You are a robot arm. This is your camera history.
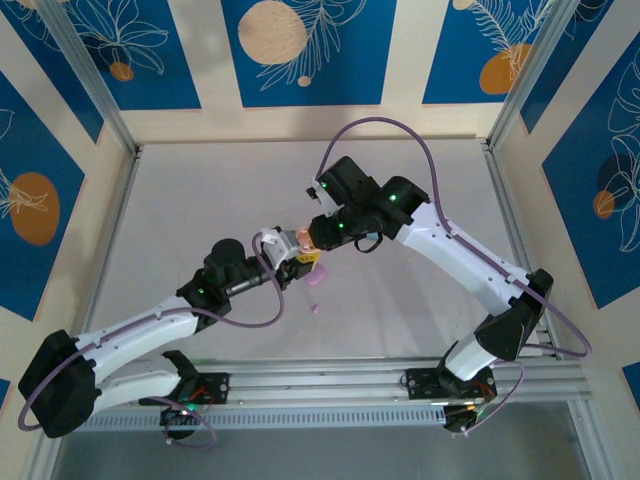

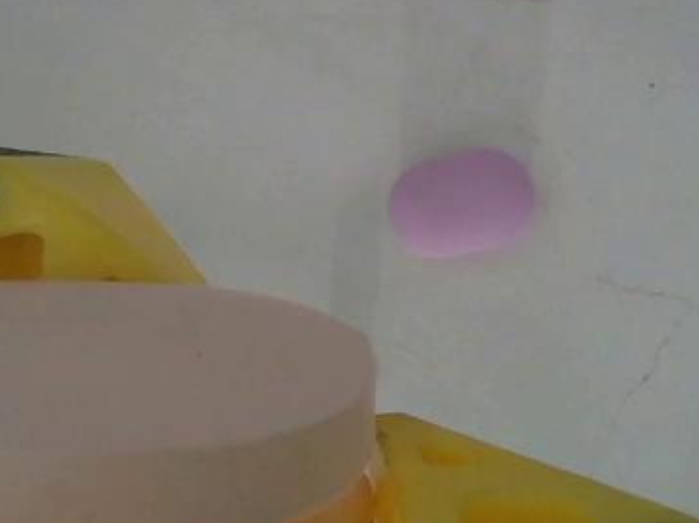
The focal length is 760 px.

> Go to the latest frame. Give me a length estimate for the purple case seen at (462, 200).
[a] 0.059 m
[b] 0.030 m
a
